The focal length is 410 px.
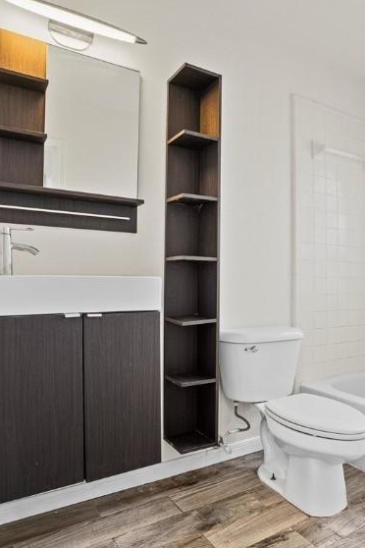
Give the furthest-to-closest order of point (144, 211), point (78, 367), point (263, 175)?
point (263, 175), point (144, 211), point (78, 367)

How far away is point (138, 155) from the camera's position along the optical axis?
203cm

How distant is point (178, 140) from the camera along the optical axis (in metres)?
2.06

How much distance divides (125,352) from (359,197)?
83.5 inches

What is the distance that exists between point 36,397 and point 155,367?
0.48 meters

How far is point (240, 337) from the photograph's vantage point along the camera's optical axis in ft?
6.76

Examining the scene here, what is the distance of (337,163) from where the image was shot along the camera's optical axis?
2.74 meters

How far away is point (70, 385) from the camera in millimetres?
1558

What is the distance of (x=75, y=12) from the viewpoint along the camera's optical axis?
1822mm

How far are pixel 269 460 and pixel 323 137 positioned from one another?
204cm

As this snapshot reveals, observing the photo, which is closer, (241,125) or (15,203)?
(15,203)

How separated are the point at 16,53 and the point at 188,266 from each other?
1220 mm

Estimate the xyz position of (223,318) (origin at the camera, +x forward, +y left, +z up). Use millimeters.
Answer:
(2248, -229, -250)

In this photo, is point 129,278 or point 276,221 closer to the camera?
point 129,278

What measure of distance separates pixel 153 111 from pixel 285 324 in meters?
1.44

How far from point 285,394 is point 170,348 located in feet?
2.29

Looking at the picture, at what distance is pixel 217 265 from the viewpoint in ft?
6.55

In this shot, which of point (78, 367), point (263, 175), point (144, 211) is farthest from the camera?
point (263, 175)

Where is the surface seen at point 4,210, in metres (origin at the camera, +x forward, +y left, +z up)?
(1.75, 0.74, 0.26)

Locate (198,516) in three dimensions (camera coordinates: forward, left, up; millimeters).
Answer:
(1751, -72, -1057)

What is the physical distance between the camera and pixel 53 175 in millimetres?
1813

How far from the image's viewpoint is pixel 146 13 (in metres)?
2.08

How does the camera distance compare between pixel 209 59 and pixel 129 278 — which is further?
pixel 209 59
